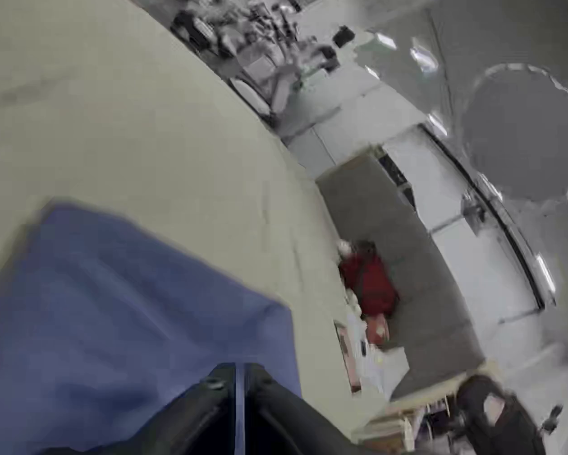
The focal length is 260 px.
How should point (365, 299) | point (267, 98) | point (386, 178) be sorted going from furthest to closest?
1. point (267, 98)
2. point (386, 178)
3. point (365, 299)

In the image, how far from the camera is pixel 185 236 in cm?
24.4

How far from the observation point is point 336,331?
51.0cm

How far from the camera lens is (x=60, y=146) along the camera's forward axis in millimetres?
151

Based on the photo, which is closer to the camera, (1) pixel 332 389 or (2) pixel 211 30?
(1) pixel 332 389

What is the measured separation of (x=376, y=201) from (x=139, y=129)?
1.035 metres

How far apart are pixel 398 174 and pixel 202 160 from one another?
4481 millimetres

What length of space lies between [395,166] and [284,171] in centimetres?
412.6

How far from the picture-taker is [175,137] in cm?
32.8

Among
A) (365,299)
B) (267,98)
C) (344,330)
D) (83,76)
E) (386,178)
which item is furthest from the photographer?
(267,98)

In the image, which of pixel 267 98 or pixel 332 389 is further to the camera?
pixel 267 98

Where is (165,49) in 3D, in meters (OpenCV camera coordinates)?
(-0.279, -0.469, 0.512)

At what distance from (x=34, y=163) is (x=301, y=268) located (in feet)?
1.491

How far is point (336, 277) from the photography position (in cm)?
71.6

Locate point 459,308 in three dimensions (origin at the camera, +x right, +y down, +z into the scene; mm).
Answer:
(626, 259, 742)

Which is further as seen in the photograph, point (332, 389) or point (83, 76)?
point (332, 389)

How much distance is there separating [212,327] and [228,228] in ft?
0.492

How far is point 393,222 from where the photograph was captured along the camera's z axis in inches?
40.30

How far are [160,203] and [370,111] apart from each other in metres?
3.331

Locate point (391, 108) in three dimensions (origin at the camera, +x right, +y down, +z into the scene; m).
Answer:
(1.342, -1.453, 2.800)

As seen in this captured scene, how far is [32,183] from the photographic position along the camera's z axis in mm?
117

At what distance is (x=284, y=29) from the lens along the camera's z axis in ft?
6.283

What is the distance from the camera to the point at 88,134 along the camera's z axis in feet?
0.613
